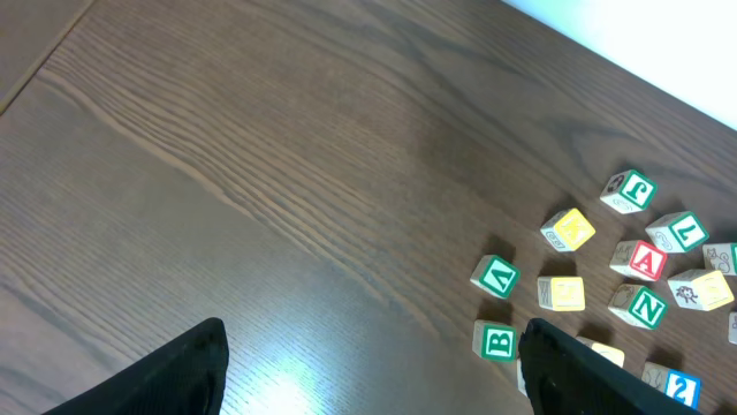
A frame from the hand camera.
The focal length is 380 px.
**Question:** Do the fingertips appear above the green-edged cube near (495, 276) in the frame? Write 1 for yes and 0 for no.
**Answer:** 0.

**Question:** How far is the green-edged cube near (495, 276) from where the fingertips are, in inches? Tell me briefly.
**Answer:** Something like 10.9 inches.

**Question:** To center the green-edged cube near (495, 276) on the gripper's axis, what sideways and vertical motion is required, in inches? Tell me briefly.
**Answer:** The gripper should go 4.5 inches right and 5.4 inches down.

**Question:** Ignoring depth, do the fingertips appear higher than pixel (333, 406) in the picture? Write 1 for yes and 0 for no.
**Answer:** 1.

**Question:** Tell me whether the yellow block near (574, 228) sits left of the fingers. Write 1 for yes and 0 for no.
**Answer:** 0

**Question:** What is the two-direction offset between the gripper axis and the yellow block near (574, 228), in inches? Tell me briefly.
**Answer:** The gripper should go 7.5 inches right and 3.9 inches down.

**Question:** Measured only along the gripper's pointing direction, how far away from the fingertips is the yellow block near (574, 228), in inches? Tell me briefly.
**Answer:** About 9.3 inches, forward only.

